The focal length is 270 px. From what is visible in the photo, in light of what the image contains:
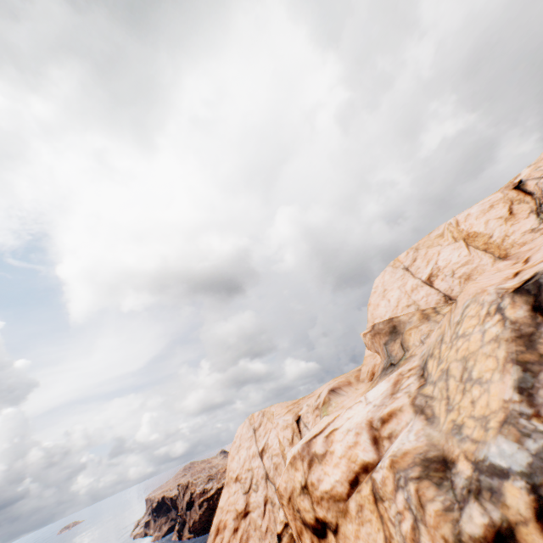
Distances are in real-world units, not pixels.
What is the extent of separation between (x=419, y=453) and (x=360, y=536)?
17.6 feet

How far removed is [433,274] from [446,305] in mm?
5201

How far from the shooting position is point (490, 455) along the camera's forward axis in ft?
29.1

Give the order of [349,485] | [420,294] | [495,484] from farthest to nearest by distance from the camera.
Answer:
[420,294] → [349,485] → [495,484]

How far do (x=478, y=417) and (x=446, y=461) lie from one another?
2.15 m

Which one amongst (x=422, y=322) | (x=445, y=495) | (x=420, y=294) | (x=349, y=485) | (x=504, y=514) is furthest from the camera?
(x=420, y=294)

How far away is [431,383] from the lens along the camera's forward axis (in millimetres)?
13344

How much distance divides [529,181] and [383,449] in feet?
87.3

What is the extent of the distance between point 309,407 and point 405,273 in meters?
23.3

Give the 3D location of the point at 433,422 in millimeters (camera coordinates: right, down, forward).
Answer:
(7102, 6617, 11930)

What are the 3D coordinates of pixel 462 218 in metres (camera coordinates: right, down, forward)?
(20.60, -5.71, 29.23)

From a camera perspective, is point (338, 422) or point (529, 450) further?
point (338, 422)

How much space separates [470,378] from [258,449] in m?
45.7

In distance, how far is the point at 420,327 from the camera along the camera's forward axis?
27375 mm

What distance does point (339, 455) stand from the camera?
14.8 m

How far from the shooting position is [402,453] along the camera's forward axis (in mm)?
11594

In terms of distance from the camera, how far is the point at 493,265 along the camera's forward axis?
2623cm

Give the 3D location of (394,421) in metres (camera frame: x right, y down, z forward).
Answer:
(6.14, 7.50, 13.59)

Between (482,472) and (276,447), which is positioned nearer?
(482,472)

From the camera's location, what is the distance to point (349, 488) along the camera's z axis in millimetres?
13898

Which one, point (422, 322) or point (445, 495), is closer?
point (445, 495)

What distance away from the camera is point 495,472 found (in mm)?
8539

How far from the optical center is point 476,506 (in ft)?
28.3
